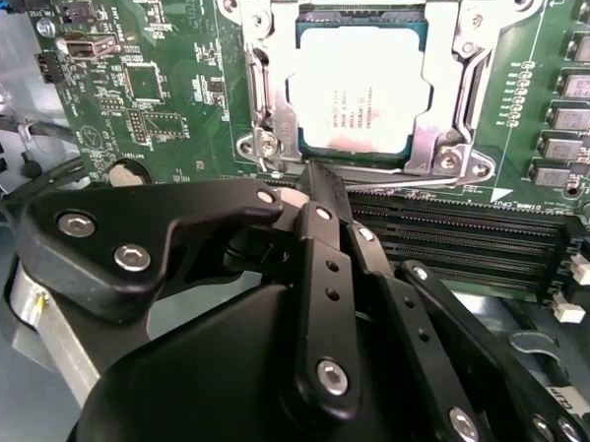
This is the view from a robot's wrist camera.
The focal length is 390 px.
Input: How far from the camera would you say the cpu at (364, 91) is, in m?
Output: 0.135 metres
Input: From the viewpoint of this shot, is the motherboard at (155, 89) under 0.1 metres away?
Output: no
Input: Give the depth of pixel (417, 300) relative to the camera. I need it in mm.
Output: 101 millimetres
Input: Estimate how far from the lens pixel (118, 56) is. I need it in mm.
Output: 163 millimetres
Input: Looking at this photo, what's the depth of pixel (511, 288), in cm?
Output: 16.9 centimetres
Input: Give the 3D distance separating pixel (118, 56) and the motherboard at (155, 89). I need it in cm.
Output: 2.0 centimetres
